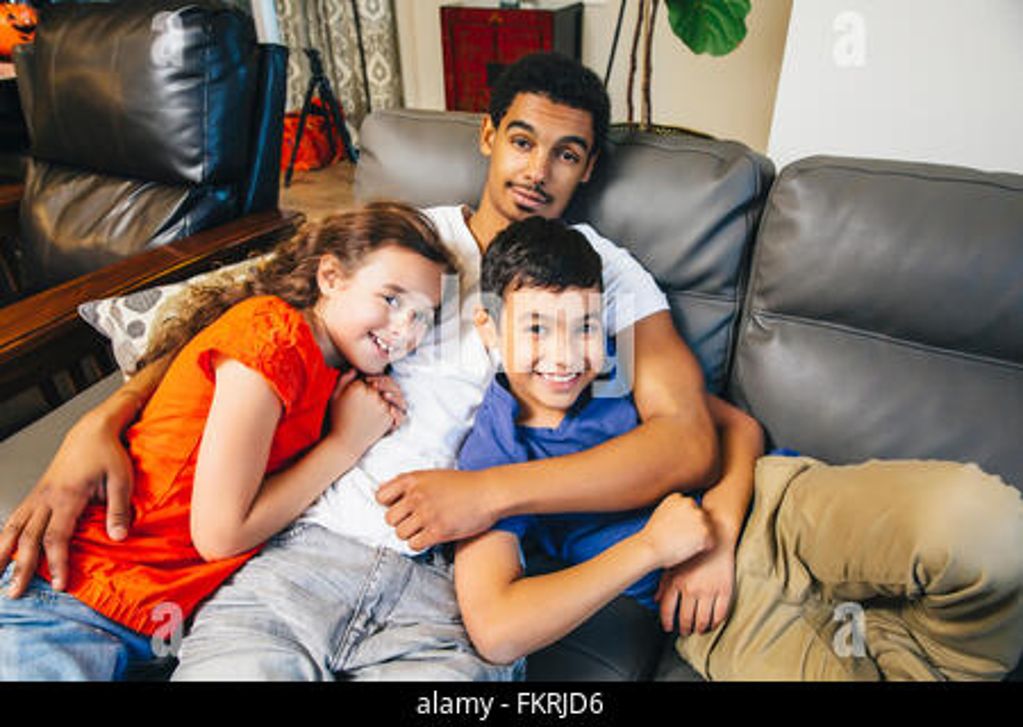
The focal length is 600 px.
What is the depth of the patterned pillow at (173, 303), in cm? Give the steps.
Edges: (114, 358), (270, 253)
True size ≈ 34.5 cm
Apparent size = √((270 − 114)² + (358 − 253)²) = 188 px
Depth = focal length × true size ÷ apparent size = 600 × 34.5 ÷ 188 = 110.1 cm
